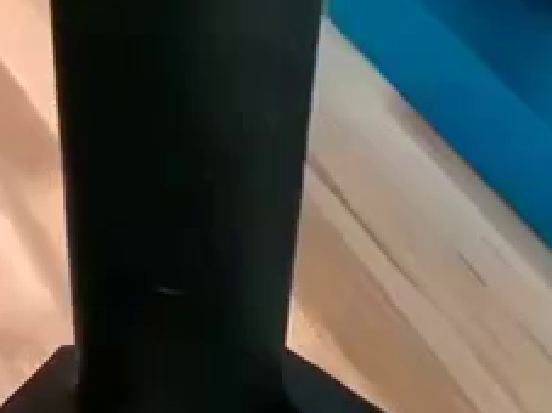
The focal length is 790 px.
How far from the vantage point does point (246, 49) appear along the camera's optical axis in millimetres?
70

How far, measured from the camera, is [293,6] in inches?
2.81

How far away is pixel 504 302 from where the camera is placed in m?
0.361

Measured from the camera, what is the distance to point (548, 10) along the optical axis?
422 millimetres

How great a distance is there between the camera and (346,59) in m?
0.402

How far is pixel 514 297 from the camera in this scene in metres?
0.362

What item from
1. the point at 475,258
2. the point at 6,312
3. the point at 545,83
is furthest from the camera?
the point at 545,83

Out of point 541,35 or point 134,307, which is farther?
point 541,35

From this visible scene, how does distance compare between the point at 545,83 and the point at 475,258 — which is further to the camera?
the point at 545,83

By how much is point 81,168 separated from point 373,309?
0.952ft

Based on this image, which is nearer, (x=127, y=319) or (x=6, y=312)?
(x=127, y=319)

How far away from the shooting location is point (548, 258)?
14.58 inches

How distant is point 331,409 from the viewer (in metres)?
0.084

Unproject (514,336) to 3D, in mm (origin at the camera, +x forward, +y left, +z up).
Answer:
(356, -96, -55)

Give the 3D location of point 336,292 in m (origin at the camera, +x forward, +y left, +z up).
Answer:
(0.356, -0.025, -0.038)

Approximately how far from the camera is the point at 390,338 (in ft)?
1.149

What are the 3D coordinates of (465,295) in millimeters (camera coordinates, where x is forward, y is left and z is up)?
(361, -78, -38)

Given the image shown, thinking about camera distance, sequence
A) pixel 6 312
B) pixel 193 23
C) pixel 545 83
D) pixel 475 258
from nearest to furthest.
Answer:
pixel 193 23
pixel 6 312
pixel 475 258
pixel 545 83

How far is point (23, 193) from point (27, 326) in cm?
6.6

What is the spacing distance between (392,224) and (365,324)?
0.157ft

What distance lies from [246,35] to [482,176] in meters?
0.324

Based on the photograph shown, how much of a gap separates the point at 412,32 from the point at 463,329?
0.126 metres

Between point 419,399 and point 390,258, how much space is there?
0.062m
